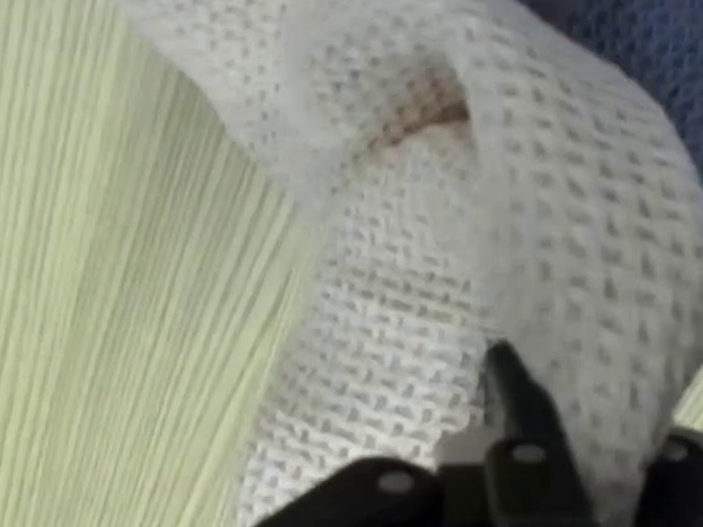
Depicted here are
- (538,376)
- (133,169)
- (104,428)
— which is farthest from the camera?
(104,428)

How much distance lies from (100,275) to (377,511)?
10.08 inches

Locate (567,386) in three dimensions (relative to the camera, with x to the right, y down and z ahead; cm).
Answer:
(3.2, 1.8, 14.0)

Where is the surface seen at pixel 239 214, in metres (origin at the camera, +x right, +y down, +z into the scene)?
(-0.039, -0.017, 0.335)

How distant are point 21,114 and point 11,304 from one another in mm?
76

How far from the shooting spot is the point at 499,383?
0.140 metres

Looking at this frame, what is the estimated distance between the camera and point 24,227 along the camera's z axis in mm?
339

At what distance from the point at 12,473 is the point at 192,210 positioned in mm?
150

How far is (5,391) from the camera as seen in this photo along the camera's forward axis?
1.231 ft

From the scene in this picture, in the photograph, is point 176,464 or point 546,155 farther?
point 176,464

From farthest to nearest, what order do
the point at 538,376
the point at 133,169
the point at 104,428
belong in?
the point at 104,428 > the point at 133,169 > the point at 538,376

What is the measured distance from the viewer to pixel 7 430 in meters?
0.385

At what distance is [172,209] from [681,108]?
0.169 meters

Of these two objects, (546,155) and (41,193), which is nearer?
(546,155)

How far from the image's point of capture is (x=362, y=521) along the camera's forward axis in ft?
0.360

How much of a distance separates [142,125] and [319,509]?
0.229 meters

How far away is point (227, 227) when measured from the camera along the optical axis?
33.8cm

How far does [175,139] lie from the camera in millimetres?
321

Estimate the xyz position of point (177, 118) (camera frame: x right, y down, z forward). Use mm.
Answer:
(-57, -47, 318)

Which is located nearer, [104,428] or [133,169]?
[133,169]

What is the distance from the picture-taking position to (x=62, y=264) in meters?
0.346

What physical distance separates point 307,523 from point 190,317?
0.253 m

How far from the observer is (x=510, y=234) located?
0.148 m
